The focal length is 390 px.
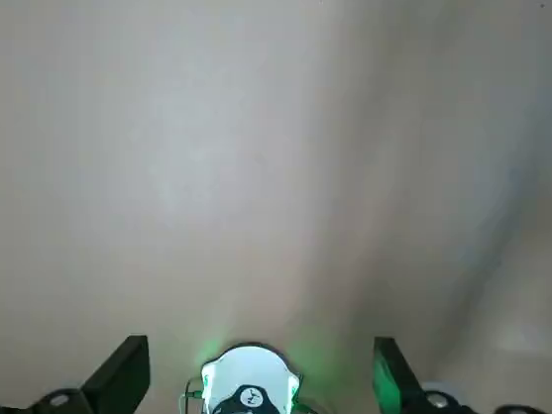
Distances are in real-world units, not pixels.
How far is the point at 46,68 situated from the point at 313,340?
0.619 m

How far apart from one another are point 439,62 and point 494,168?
0.189 metres

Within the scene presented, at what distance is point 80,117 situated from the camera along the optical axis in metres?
0.581

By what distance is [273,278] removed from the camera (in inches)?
26.32

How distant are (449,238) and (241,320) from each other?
0.393 meters

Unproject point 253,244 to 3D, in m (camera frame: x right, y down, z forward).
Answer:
(-0.038, 0.063, 0.647)

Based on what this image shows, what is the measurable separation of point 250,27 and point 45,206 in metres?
0.431

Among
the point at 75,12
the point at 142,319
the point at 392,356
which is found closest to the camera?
the point at 392,356

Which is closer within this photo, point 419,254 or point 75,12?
point 75,12

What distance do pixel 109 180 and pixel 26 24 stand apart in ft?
0.773

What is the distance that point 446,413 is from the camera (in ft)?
0.292

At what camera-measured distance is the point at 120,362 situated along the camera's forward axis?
0.118m

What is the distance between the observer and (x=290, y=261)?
2.156 feet

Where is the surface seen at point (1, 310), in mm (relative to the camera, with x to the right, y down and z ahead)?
(-501, 189, 702)

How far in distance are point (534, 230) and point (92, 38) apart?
0.746m

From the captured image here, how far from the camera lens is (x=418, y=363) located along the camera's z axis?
728 mm

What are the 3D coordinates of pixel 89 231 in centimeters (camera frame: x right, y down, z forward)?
(-31.0, 4.1, 64.4)

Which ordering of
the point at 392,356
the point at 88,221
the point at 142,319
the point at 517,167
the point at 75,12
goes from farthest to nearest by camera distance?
the point at 142,319 → the point at 88,221 → the point at 517,167 → the point at 75,12 → the point at 392,356

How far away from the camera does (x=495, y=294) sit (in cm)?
67.3

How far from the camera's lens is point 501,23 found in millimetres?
526

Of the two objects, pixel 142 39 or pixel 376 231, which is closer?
pixel 142 39

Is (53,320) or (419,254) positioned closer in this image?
(419,254)

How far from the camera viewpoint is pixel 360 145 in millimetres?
587
